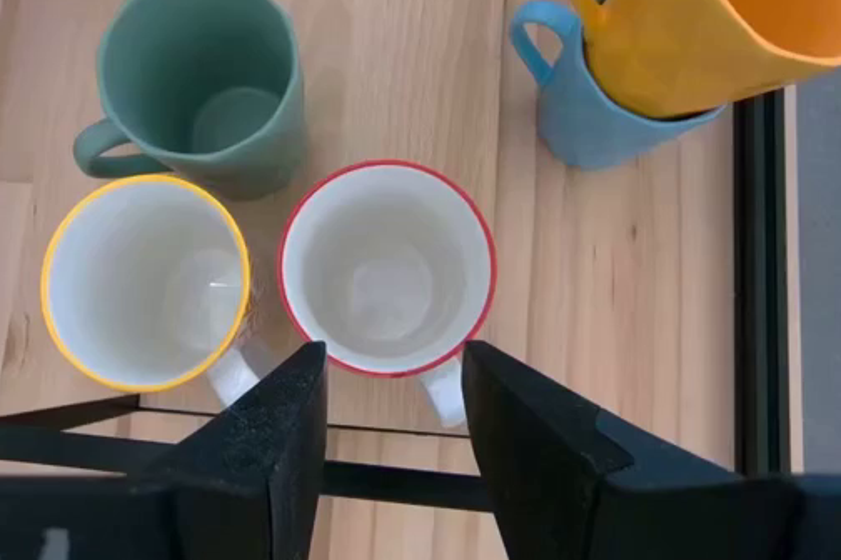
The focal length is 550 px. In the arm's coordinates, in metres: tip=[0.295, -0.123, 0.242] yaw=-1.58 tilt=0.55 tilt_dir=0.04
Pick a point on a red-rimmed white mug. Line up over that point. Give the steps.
Red-rimmed white mug: pixel (387, 265)
Where the gripper would land: (384, 364)
Gap right in the image ≈ 0.006 m
Gap up in the image ≈ 0.058 m
Image right, in the arm's axes = (cos(yaw), sin(yaw)) = (cos(-1.58), sin(-1.58)) = (-0.009, -1.000)
Image up, in the arm's axes = (-sin(yaw), cos(yaw)) = (1.000, -0.009)
Move = gap right × image right + gap up × image up = 0.006 × (-0.009, -1.000) + 0.058 × (1.000, -0.009) = (0.058, -0.007) m
Goal = tip + move = (0.295, -0.123) + (0.058, -0.007) = (0.353, -0.130) m
Length of the move = √(0.058² + (-0.007)²) = 0.058 m
Lined up already (within 0.02 m)? 0.058 ≥ 0.02, so no
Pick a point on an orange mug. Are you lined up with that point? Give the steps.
Orange mug: pixel (805, 7)
Where the gripper would land: (384, 364)
Gap right in the image ≈ 0.180 m
Gap up in the image ≈ 0.150 m
Image right, in the arm's axes = (cos(yaw), sin(yaw)) = (cos(-1.58), sin(-1.58)) = (-0.009, -1.000)
Image up, in the arm's axes = (-sin(yaw), cos(yaw)) = (1.000, -0.009)
Move = gap right × image right + gap up × image up = 0.180 × (-0.009, -1.000) + 0.150 × (1.000, -0.009) = (0.148, -0.181) m
Goal = tip + move = (0.295, -0.123) + (0.148, -0.181) = (0.443, -0.304) m
Length of the move = √(0.148² + (-0.181)²) = 0.234 m
Lined up (within 0.02 m)? 0.234 ≥ 0.02, so no
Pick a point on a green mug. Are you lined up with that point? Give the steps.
Green mug: pixel (196, 74)
Where the gripper would land: (384, 364)
Gap right in the image ≈ -0.103 m
Gap up in the image ≈ 0.162 m
Image right, in the arm's axes = (cos(yaw), sin(yaw)) = (cos(-1.58), sin(-1.58)) = (-0.009, -1.000)
Image up, in the arm's axes = (-sin(yaw), cos(yaw)) = (1.000, -0.009)
Move = gap right × image right + gap up × image up = -0.103 × (-0.009, -1.000) + 0.162 × (1.000, -0.009) = (0.163, 0.102) m
Goal = tip + move = (0.295, -0.123) + (0.163, 0.102) = (0.458, -0.021) m
Length of the move = √(0.163² + 0.102²) = 0.192 m
Lined up (within 0.02 m)? 0.192 ≥ 0.02, so no
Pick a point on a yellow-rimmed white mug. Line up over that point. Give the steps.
Yellow-rimmed white mug: pixel (146, 282)
Where the gripper would land: (384, 364)
Gap right in the image ≈ -0.118 m
Gap up in the image ≈ 0.041 m
Image right, in the arm's axes = (cos(yaw), sin(yaw)) = (cos(-1.58), sin(-1.58)) = (-0.009, -1.000)
Image up, in the arm's axes = (-sin(yaw), cos(yaw)) = (1.000, -0.009)
Move = gap right × image right + gap up × image up = -0.118 × (-0.009, -1.000) + 0.041 × (1.000, -0.009) = (0.042, 0.118) m
Goal = tip + move = (0.295, -0.123) + (0.042, 0.118) = (0.337, -0.005) m
Length of the move = √(0.042² + 0.118²) = 0.125 m
Lined up already (within 0.02 m)? 0.125 ≥ 0.02, so no
